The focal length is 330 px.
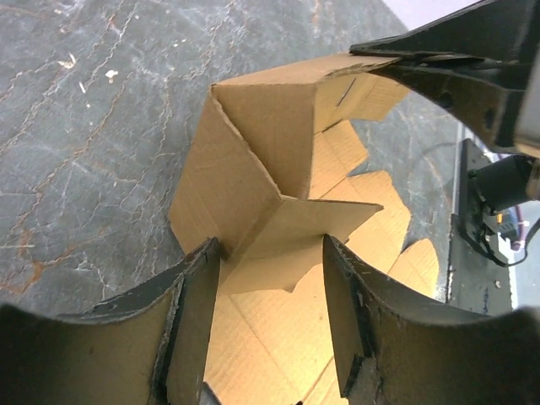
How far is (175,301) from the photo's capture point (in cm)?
8.5

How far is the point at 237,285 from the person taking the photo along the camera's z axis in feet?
0.555

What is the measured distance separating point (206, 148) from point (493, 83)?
0.364ft

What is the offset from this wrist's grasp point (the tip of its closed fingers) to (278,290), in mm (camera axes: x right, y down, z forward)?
(4, 40, 75)

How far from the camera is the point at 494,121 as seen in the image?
11.2cm

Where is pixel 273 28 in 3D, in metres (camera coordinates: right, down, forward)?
(-0.002, -0.183, 0.345)

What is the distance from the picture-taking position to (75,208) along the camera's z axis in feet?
0.578

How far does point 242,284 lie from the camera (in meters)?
0.173

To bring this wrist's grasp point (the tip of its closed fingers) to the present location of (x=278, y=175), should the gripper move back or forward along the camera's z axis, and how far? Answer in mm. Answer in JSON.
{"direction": "back", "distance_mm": 28}

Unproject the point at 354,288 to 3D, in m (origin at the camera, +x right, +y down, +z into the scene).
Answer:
(0.022, 0.023, 0.090)

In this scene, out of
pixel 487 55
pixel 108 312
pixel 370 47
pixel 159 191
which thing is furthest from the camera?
pixel 159 191

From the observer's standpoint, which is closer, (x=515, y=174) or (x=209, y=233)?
(x=209, y=233)

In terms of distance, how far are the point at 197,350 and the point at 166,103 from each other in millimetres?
182

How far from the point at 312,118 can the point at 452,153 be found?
17.50 inches

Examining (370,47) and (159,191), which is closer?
(370,47)

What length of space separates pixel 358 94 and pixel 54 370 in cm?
29.0

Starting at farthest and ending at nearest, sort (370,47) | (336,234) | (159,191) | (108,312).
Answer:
(159,191) > (370,47) > (336,234) > (108,312)

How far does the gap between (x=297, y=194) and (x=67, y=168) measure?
13.9 cm

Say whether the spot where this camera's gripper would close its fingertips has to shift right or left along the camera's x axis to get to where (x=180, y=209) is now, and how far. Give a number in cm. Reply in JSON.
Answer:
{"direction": "left", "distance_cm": 5.0}

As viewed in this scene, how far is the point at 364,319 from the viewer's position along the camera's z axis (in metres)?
0.079

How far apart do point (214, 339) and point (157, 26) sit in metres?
0.234

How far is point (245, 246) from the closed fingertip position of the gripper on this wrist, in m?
0.016

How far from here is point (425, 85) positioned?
0.152 m

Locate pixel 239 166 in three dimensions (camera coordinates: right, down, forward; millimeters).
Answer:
(-14, -14, 128)

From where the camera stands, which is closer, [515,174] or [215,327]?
[215,327]

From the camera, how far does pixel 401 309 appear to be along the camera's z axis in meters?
0.071

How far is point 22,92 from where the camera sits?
18.3 centimetres
